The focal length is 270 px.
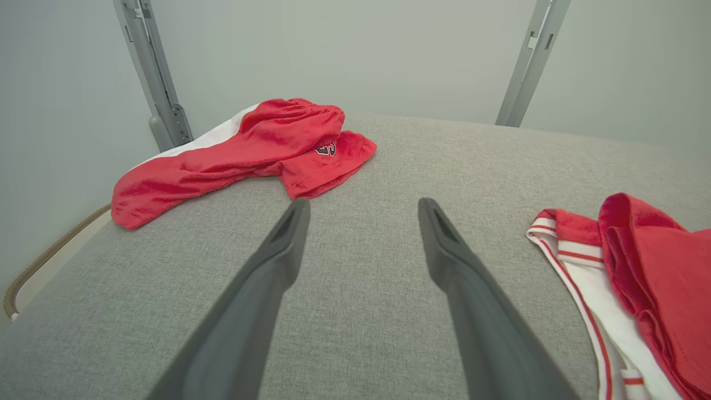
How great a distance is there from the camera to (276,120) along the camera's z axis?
0.347m

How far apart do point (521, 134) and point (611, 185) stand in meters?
0.157

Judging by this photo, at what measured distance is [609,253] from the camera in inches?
8.23

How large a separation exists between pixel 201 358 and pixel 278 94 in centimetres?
82.7

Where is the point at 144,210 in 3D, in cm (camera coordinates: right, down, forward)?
(-20.0, 1.9, 25.4)

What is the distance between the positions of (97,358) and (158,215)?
0.422 feet

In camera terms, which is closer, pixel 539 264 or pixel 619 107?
pixel 539 264

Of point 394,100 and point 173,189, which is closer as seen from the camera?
point 173,189

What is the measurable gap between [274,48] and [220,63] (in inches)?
6.66

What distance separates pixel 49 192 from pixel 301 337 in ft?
1.923

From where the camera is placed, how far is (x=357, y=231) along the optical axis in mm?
246

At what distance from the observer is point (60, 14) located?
0.452m

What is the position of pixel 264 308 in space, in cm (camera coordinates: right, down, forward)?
(-2.3, 3.0, 6.8)

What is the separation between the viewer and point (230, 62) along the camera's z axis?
2.459 ft

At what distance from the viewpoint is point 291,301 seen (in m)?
0.198

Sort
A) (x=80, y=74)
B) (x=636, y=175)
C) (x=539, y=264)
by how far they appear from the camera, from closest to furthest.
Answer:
(x=539, y=264)
(x=636, y=175)
(x=80, y=74)

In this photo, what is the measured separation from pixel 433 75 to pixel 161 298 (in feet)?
2.455

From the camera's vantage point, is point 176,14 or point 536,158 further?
point 176,14

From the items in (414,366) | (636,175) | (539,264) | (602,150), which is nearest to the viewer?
(414,366)

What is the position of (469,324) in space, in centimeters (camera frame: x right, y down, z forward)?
(2.7, 3.2, 6.4)

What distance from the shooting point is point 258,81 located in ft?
2.541

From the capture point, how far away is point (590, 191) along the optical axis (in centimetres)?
30.6

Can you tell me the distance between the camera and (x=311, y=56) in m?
0.723
